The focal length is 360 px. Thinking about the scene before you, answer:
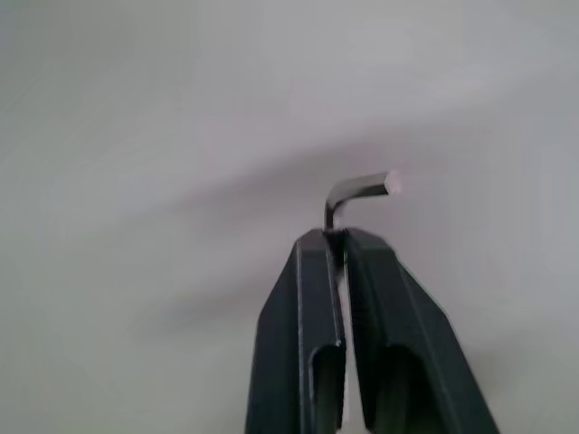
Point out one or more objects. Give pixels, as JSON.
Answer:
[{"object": "loose hex key", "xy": [356, 192]}]

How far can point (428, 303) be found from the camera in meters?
0.067

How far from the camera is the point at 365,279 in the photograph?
0.071m

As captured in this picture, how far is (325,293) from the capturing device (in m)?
0.068

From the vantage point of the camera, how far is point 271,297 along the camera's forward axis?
0.233ft

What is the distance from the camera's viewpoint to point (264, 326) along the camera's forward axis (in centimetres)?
6.5

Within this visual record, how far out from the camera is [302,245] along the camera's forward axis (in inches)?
3.30

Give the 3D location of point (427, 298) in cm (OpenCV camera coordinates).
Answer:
(2.7, 1.6, 6.8)

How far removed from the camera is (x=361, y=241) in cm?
8.3

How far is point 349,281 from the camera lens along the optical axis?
0.269ft
